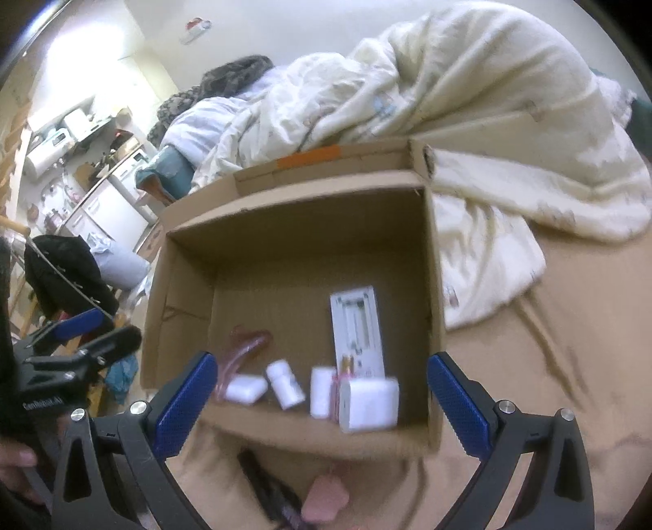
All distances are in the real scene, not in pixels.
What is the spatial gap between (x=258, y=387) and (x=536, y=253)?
1.113 feet

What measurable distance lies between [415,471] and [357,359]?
12.1cm

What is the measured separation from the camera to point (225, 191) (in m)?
0.365

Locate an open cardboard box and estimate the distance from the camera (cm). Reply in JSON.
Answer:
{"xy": [285, 228], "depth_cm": 23.9}

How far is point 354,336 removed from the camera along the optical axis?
230mm

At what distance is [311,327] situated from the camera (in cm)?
26.6

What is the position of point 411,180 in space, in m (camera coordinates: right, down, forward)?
(0.069, -0.081, 0.178)

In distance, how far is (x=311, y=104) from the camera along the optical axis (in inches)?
12.94

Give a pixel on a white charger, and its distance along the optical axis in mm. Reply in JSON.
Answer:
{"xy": [369, 403], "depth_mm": 173}

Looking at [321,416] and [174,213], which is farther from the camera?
[174,213]

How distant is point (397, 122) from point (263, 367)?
37.9cm

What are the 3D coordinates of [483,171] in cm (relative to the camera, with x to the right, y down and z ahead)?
(20.9, -14.6, 25.7)

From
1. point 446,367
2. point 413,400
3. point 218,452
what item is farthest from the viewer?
point 218,452

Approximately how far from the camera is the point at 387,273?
25.8 centimetres

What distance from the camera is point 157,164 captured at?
42.6 centimetres

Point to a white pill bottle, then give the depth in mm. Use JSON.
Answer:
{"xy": [285, 384], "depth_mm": 232}

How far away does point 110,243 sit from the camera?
4.451 ft

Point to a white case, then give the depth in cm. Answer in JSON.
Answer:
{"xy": [245, 389], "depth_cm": 23.4}

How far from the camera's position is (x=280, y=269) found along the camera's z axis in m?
0.305

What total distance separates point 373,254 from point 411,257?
0.043 meters

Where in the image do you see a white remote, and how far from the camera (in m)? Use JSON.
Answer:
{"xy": [359, 330], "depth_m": 0.231}

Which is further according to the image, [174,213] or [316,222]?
[174,213]
